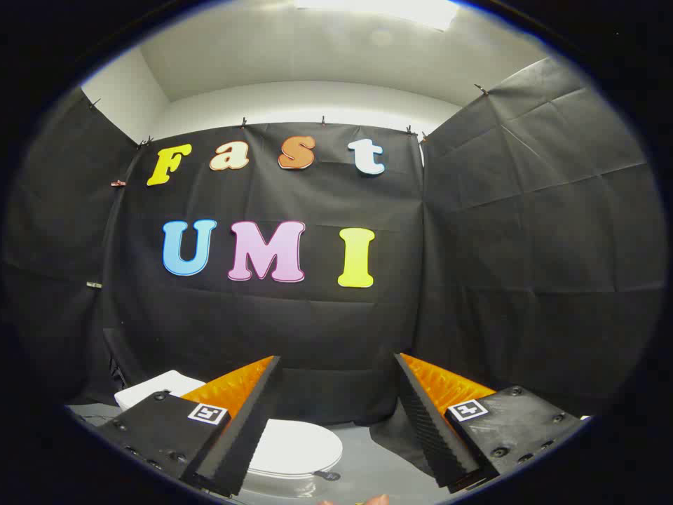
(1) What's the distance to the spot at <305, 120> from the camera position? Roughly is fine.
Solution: Roughly 48 in
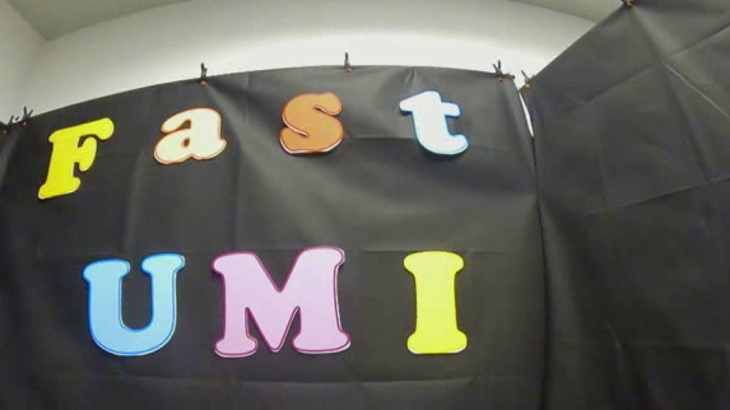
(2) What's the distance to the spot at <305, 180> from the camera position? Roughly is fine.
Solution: Roughly 47 in
